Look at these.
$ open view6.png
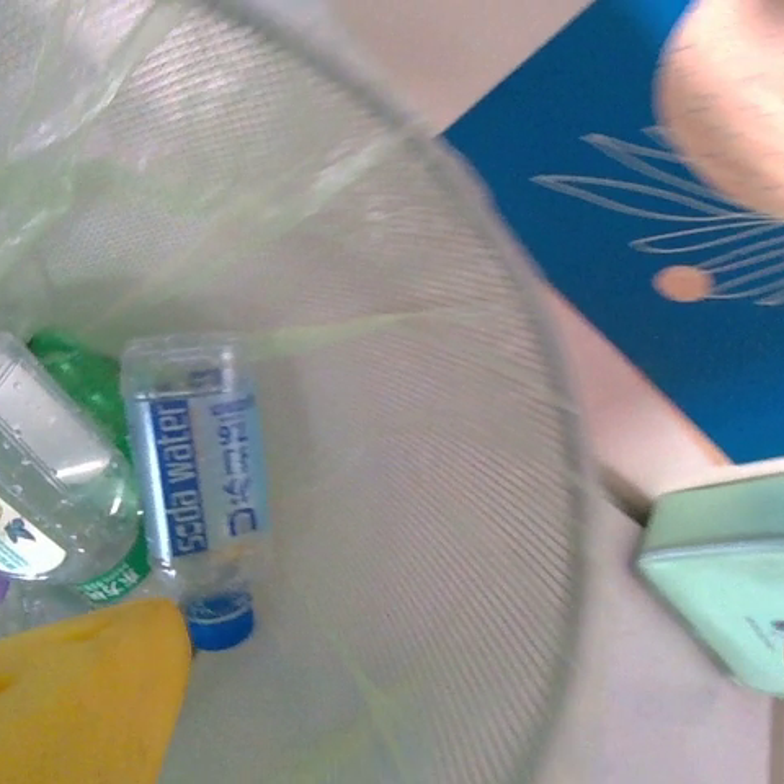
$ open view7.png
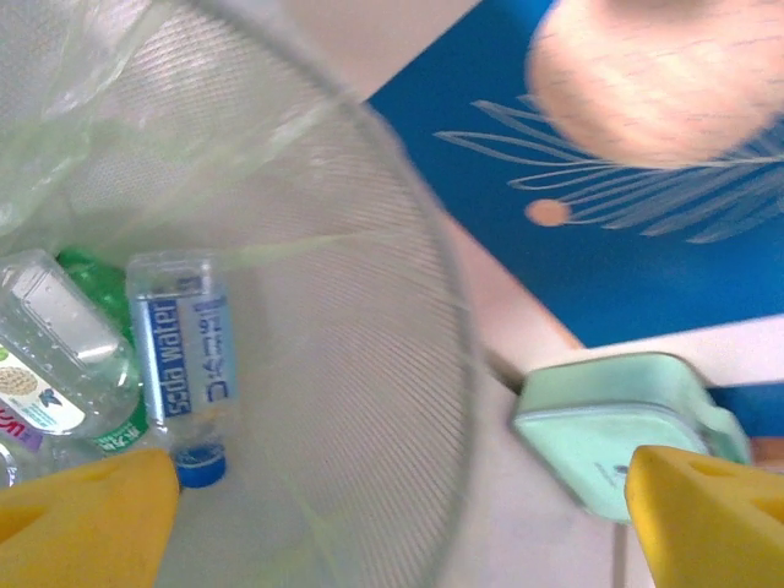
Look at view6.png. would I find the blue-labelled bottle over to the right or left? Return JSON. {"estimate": "left"}
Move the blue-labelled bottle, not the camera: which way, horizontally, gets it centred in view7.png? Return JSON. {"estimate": "right"}
